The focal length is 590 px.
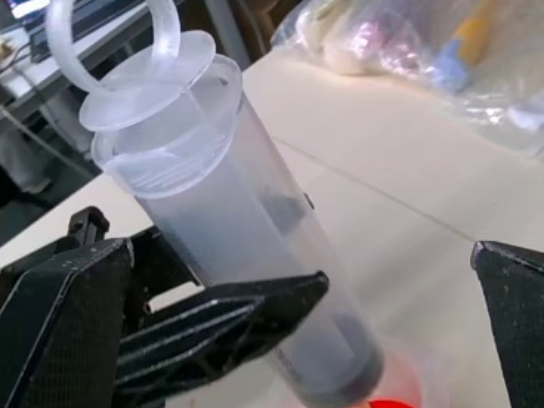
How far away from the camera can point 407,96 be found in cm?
58.0

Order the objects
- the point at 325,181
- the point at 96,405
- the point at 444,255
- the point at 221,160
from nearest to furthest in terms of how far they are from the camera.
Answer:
the point at 96,405
the point at 221,160
the point at 444,255
the point at 325,181

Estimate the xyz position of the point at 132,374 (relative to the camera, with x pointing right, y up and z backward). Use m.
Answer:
(-0.037, -0.045, -0.150)

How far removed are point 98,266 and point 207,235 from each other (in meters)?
0.070

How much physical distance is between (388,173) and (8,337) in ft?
1.513

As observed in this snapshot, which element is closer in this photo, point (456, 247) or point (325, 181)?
point (456, 247)

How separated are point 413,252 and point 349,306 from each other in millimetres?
248

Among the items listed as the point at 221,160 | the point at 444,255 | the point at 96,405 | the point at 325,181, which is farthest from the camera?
the point at 325,181

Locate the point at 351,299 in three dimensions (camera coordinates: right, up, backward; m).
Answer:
(0.027, -0.032, -0.196)

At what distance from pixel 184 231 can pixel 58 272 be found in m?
0.079

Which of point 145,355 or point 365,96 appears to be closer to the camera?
point 145,355

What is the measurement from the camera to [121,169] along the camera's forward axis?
14.4cm

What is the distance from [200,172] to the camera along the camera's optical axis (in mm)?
144

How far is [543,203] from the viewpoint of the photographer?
0.416 metres

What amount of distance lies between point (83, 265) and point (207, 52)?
82 millimetres

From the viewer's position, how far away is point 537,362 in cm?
8.2

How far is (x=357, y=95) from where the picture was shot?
2.036 feet

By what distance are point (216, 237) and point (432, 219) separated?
32.2 centimetres

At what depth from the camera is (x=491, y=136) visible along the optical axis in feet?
1.600

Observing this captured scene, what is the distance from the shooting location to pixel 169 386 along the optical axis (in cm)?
15.0

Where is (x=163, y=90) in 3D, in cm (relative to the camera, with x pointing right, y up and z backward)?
(-2.6, 2.7, -14.0)

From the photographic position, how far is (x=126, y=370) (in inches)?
5.90

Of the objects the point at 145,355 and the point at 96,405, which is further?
the point at 145,355
